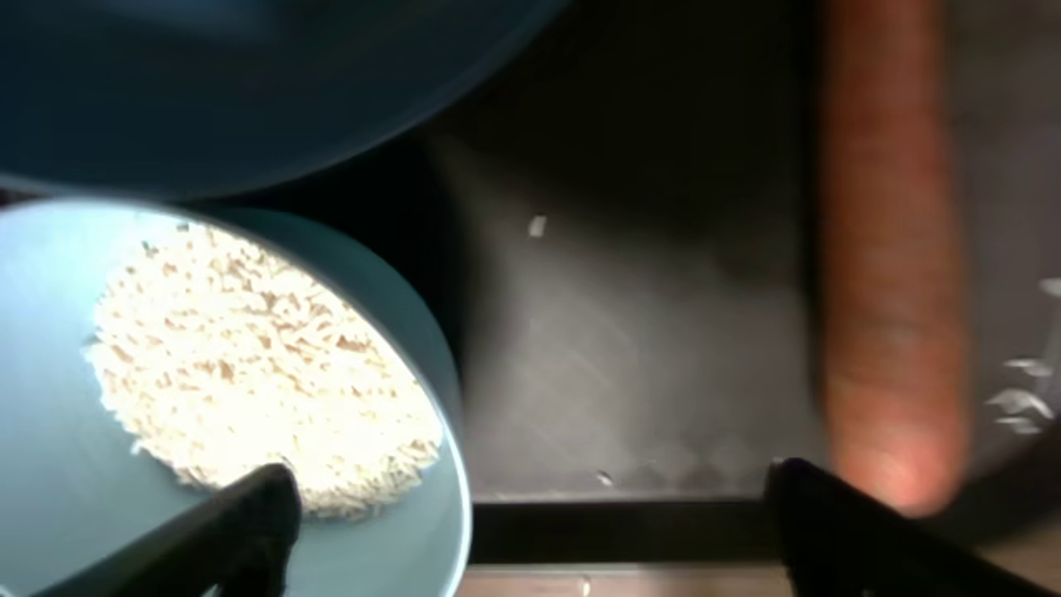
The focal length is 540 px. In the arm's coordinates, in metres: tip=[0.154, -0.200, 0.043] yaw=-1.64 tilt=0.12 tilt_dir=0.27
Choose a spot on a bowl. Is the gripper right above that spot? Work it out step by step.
Bowl: pixel (90, 495)
Where the gripper would land: (539, 361)
Error right in the image ≈ -0.118 m
Error up in the image ≈ -0.033 m
Image right, in the arm's axes = (cos(yaw), sin(yaw)) = (cos(-1.64), sin(-1.64)) = (-0.069, -0.998)
Image up, in the arm's axes = (-sin(yaw), cos(yaw)) = (0.998, -0.069)
Move = error right × image right + error up × image up = -0.118 × (-0.069, -0.998) + (-0.033) × (0.998, -0.069) = (-0.025, 0.120) m
Goal = tip + move = (0.154, -0.200) + (-0.025, 0.120) = (0.129, -0.080) m
Length of the move = √((-0.025)² + 0.120²) = 0.123 m
Lined up (within 0.02 m)? 0.123 ≥ 0.02, so no
